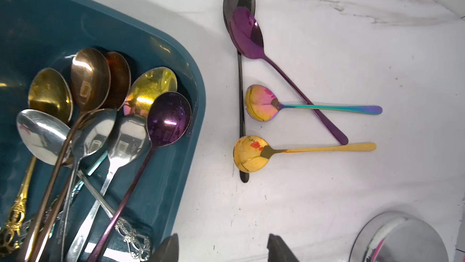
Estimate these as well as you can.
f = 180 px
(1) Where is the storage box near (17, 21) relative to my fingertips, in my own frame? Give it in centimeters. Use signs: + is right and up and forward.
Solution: [-15.2, 10.5, 9.0]
